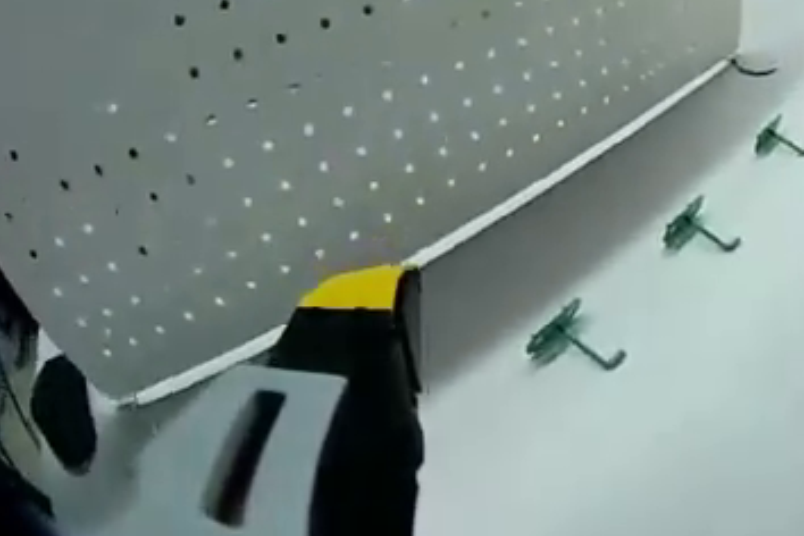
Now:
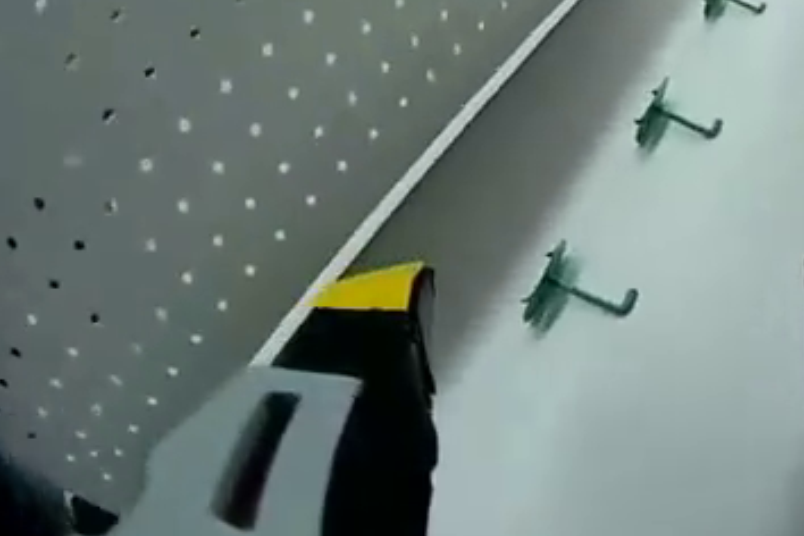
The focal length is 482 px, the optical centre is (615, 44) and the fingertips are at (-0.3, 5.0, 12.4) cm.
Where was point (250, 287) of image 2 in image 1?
[280, 281]
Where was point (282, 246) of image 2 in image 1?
[318, 262]
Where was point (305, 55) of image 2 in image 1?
[377, 125]
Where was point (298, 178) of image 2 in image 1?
[348, 215]
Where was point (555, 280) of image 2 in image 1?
[562, 327]
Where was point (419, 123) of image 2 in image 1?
[464, 202]
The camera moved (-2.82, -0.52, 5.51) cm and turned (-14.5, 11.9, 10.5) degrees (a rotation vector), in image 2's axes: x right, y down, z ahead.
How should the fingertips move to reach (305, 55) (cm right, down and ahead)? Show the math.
In image 1: (377, 125)
Lens distortion: too large to triangulate
Depth by eye ≈ 18.9 cm
Right of the camera ≈ -14.3 cm
Down from the camera ≈ 0.5 cm
From the fingertips = (right, down, depth) − fingertips = (-14.3, 0.5, 18.9) − (-0.3, 5.0, 12.4) = (-14.0, -4.5, 6.5) cm
Would the fingertips close on that exact spot? no
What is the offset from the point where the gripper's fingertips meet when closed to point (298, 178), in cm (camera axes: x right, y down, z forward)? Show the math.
In image 1: (348, 215)
Lens distortion: too large to triangulate
Depth by eye ≈ 19.1 cm
Right of the camera ≈ -15.4 cm
Down from the camera ≈ 6.5 cm
From the fingertips = (right, down, depth) − fingertips = (-15.4, 6.5, 19.1) − (-0.3, 5.0, 12.4) = (-15.1, 1.5, 6.7) cm
Would the fingertips close on that exact spot? no
